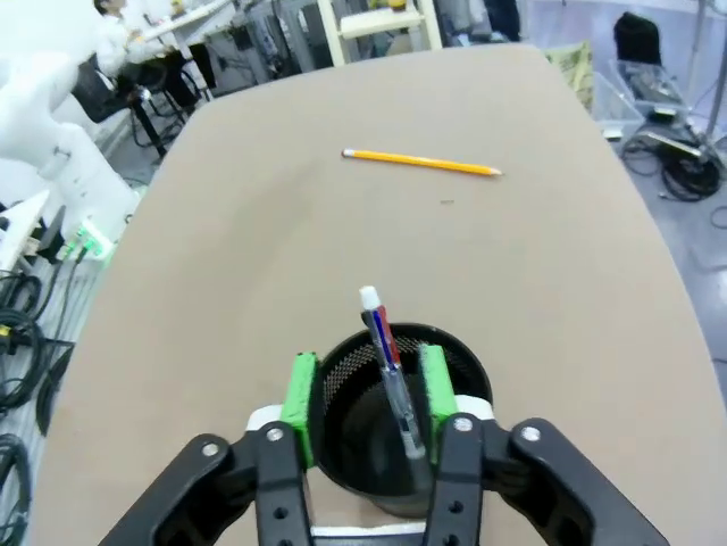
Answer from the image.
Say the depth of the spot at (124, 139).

Somewhere near 273.9 centimetres.

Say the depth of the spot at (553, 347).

Somewhere near 26.3 centimetres.

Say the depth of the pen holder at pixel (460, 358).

Somewhere near 17.4 centimetres.

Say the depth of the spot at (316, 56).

Somewhere near 219.9 centimetres.

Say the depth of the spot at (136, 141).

Somewhere near 257.5 centimetres.

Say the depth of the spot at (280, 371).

Somewhere near 30.3 centimetres.

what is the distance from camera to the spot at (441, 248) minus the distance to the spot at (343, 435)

14.1 centimetres more distance.

